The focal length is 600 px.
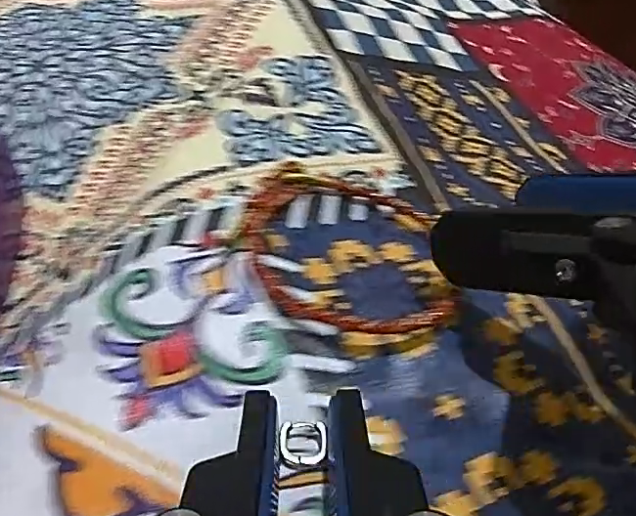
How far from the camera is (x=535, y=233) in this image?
12.0 centimetres

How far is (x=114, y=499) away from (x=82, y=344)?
4.1cm

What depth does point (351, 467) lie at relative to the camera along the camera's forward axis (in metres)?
0.098

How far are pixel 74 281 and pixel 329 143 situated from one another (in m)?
0.090

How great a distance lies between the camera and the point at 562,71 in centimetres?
29.3

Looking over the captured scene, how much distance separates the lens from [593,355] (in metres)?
0.151

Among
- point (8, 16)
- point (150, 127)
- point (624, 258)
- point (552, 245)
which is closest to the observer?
point (624, 258)

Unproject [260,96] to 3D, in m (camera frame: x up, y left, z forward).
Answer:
(0.055, 0.019, 0.199)

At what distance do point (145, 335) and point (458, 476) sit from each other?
3.13 inches

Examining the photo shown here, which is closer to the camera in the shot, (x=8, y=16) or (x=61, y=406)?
(x=61, y=406)

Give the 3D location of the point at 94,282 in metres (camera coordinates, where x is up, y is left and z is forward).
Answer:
(-0.007, 0.060, 0.154)

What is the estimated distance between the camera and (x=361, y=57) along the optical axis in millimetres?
237

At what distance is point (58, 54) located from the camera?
9.19 inches

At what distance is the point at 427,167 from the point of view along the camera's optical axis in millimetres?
203

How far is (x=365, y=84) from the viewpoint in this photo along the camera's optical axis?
223 millimetres

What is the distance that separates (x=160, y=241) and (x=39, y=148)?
0.092 m

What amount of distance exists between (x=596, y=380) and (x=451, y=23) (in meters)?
0.225

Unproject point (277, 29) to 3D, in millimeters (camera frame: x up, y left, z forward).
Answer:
(90, 16, 225)

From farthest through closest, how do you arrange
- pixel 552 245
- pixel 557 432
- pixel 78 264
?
pixel 78 264 > pixel 557 432 > pixel 552 245

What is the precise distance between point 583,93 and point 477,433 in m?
0.218

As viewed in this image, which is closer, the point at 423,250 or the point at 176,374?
the point at 176,374

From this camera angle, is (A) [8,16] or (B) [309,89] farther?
(A) [8,16]

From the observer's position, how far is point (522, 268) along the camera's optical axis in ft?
0.402
